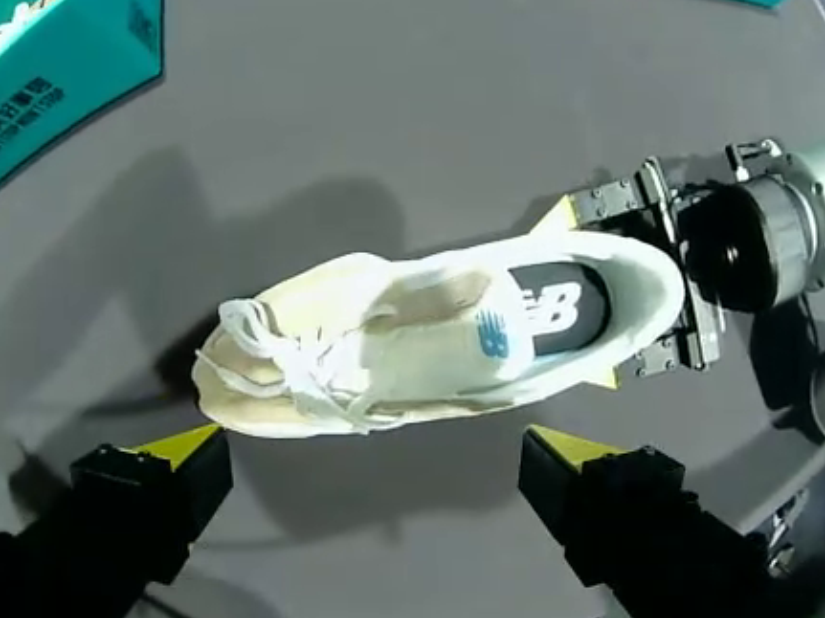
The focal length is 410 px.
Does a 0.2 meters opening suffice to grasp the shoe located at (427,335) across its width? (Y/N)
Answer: Y
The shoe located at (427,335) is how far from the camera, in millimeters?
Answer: 185 millimeters
